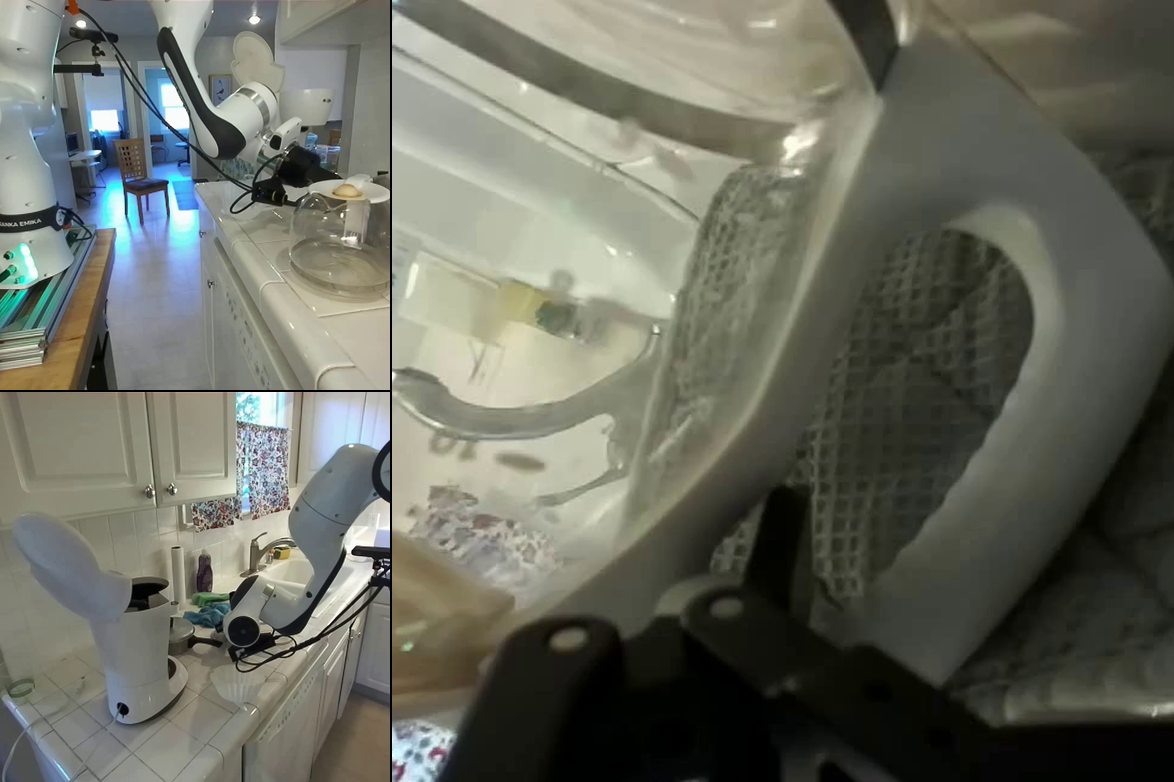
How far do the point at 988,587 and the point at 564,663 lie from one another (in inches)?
2.92

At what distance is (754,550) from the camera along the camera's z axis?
132mm

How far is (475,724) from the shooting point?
0.10 meters

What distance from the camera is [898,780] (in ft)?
0.26

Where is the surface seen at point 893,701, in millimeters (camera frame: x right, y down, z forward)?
(11, 31, 88)

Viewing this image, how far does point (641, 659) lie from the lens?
0.377 feet

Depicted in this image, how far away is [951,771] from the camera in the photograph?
77 mm

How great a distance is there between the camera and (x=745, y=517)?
153mm

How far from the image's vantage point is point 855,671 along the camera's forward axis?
3.66 inches

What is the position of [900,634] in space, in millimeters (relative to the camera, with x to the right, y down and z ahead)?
(20, 41, 149)

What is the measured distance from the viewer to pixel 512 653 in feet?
0.35

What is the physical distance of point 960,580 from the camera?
149mm

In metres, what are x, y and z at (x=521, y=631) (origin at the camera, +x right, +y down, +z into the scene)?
(-0.031, 0.029, 0.112)
